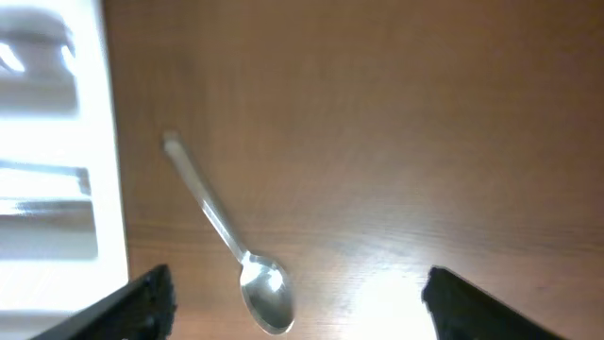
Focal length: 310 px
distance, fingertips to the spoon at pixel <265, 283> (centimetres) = 20.6
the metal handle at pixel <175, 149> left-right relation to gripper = left
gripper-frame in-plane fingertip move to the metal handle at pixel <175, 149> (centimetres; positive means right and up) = [-10.5, -2.1]
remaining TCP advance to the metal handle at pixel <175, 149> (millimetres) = 168
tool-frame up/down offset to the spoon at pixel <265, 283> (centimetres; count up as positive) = -14.5
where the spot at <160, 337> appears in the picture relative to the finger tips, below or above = below
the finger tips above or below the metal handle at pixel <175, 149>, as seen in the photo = below
